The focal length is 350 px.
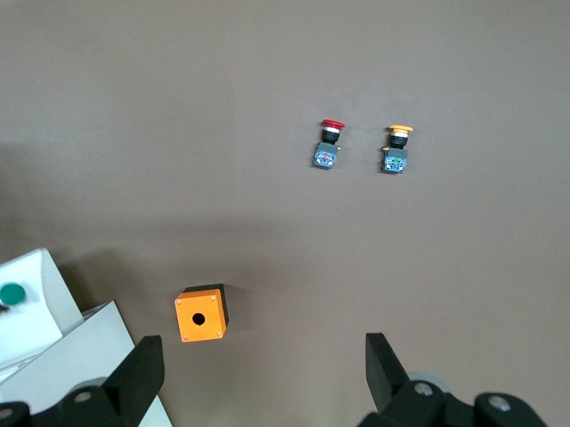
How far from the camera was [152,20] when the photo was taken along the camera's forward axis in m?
0.571

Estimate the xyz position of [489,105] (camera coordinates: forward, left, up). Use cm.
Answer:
(57.9, -34.3, 18.6)

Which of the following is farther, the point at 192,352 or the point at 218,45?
the point at 192,352

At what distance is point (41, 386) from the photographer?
1.409 feet

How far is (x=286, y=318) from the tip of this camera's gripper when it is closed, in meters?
0.493

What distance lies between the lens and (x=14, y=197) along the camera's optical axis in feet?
2.024

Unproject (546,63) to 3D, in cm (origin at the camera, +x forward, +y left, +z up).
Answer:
(56.8, -43.1, 25.2)

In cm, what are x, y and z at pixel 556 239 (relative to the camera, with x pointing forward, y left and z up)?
(60.8, -47.9, -4.4)

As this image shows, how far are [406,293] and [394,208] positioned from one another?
0.158m

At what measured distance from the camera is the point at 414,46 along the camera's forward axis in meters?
0.569

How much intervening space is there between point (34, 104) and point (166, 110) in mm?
233

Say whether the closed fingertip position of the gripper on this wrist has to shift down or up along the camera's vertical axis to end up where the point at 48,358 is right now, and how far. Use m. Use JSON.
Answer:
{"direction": "down", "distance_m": 0.130}

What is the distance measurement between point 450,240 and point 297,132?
1.091 feet

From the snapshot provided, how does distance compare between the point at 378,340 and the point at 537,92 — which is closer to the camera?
the point at 378,340

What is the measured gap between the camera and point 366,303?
63.2 cm

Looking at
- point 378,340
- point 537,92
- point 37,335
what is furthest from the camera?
point 537,92

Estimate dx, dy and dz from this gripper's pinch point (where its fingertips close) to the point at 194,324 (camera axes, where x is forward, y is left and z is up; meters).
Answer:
(0.415, 0.145, -0.125)

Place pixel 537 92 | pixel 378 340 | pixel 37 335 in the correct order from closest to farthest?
pixel 378 340 → pixel 37 335 → pixel 537 92

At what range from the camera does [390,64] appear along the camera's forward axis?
0.574 meters

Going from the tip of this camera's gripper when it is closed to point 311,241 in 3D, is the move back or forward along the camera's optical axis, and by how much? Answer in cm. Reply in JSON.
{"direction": "forward", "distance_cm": 45.5}

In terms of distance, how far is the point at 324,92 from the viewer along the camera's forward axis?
58.2 cm

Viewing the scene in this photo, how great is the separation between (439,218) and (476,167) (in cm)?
10.7

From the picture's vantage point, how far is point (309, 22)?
56.7 cm

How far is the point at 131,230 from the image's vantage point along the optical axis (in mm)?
623

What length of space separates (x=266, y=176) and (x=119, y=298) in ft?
1.174

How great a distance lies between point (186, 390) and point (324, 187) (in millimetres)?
472
